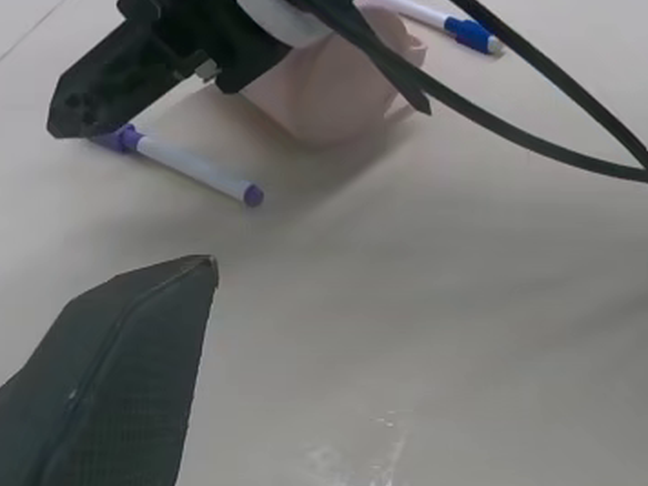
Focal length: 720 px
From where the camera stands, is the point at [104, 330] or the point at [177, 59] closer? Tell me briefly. The point at [104, 330] is in front.
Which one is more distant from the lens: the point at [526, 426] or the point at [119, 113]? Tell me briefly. The point at [119, 113] is the farther one.
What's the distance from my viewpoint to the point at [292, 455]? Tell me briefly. I'd say 242 millimeters.
